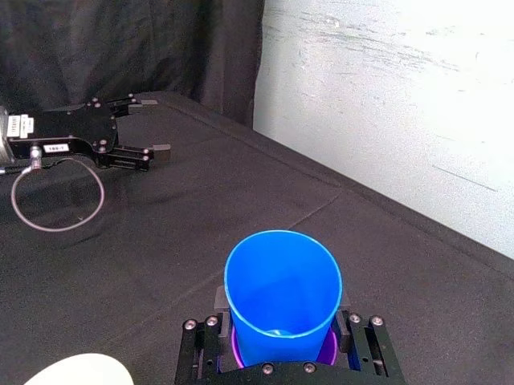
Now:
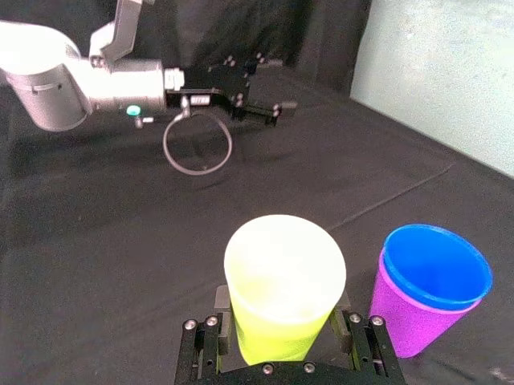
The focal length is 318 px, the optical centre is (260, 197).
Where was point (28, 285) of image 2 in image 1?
out of view
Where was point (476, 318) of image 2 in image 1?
hidden
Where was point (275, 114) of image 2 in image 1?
[146, 158]
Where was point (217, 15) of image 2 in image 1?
[106, 48]
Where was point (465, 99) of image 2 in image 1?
[357, 124]
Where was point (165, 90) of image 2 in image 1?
[8, 138]
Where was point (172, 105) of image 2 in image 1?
[20, 155]
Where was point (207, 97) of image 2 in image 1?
[65, 144]
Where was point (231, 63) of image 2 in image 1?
[96, 105]
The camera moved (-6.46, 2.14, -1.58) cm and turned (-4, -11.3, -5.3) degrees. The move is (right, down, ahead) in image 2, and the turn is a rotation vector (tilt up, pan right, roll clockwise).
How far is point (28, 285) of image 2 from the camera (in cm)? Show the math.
Match in image 1: out of view, so can't triangulate
Estimated depth ≈ 29.3 cm
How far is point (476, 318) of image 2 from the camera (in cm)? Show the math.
Match in image 1: hidden, so can't triangulate
Estimated depth ≈ 27.1 cm
